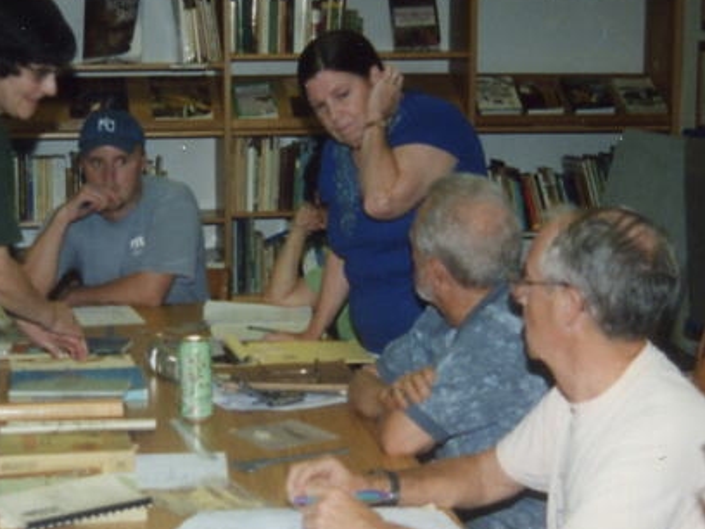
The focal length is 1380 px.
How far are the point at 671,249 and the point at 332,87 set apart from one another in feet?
4.86

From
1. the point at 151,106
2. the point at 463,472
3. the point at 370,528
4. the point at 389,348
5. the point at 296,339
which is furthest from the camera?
the point at 151,106

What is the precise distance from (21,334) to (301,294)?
85 centimetres

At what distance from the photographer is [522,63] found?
6125mm

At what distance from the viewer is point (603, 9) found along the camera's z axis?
6.17 metres

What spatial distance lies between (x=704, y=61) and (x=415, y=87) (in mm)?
1180

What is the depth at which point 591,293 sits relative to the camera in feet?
6.50

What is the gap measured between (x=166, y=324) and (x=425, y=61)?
2599mm

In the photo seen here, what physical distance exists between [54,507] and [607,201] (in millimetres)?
3144

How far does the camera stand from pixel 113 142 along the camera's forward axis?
4.05 metres

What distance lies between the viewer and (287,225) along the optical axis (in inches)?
234

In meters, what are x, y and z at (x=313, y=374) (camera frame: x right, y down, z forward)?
(-0.08, 0.24, 2.97)

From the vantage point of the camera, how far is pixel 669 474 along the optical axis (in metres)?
1.86

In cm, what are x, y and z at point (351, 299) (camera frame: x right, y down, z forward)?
(0, 9, 351)

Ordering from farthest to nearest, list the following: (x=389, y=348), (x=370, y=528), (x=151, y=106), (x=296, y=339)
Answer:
(x=151, y=106), (x=296, y=339), (x=389, y=348), (x=370, y=528)

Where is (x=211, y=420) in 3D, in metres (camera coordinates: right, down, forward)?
(-0.27, 0.30, 2.67)

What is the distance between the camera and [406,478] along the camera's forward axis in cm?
229

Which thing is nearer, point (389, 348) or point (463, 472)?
point (463, 472)

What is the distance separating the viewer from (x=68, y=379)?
9.08ft

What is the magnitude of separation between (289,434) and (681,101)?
3.88m

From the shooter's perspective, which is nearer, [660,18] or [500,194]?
[500,194]

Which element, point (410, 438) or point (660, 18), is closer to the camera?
point (410, 438)

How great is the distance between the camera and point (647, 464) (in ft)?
6.07
